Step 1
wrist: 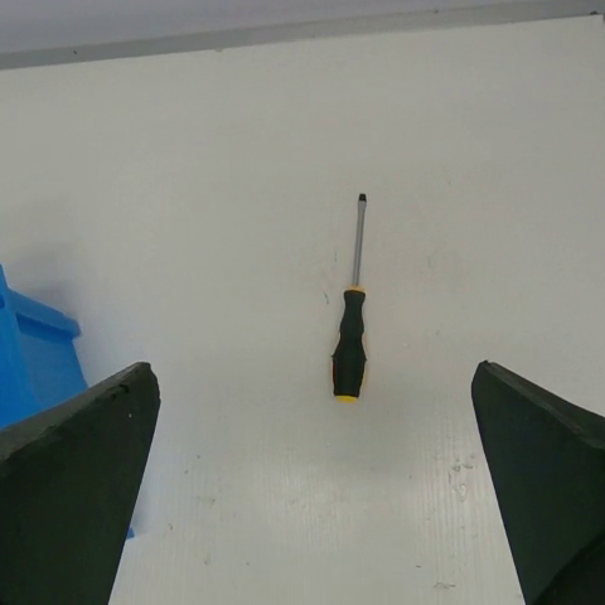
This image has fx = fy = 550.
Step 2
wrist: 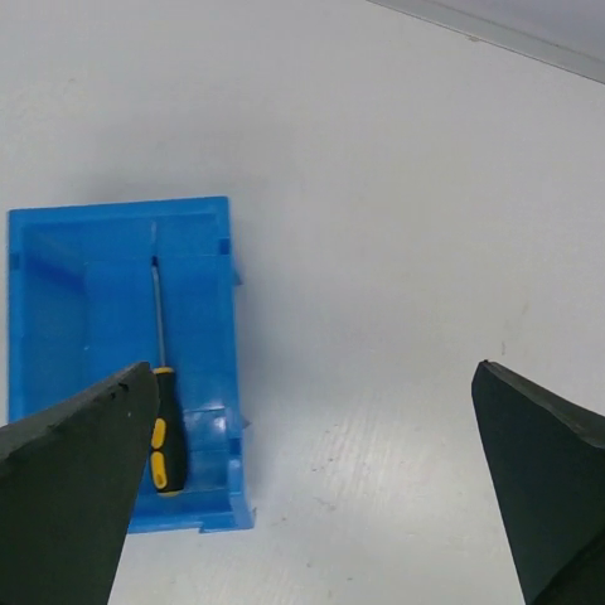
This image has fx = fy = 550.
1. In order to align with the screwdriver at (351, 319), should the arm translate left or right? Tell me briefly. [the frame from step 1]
Confirmed: right.
